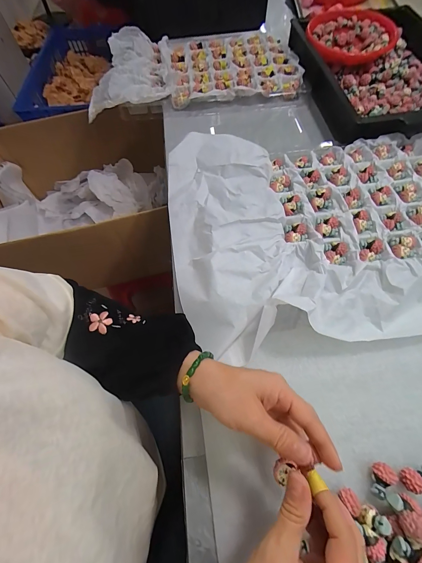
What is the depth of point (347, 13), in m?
0.556
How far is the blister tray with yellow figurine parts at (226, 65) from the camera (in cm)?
59.4
